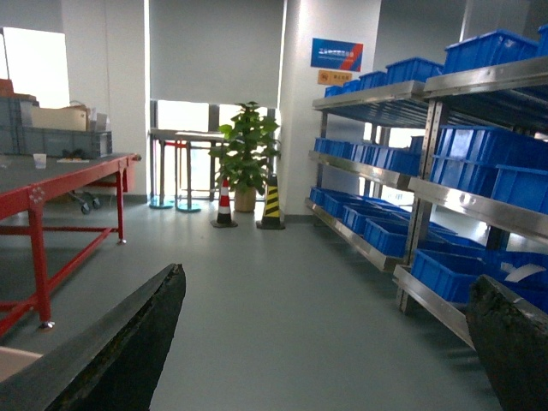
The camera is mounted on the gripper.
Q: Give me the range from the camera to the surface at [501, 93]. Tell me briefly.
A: Depth: 5.3 feet.
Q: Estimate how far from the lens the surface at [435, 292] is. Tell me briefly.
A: 6.0 feet.
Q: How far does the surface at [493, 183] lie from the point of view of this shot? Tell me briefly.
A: Maybe 5.3 feet.
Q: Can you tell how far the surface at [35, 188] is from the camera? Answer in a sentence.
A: I'd estimate 5.6 feet.
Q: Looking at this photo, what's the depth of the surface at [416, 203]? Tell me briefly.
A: About 7.1 feet.
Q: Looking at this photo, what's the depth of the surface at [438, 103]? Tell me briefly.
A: 6.5 feet, roughly.
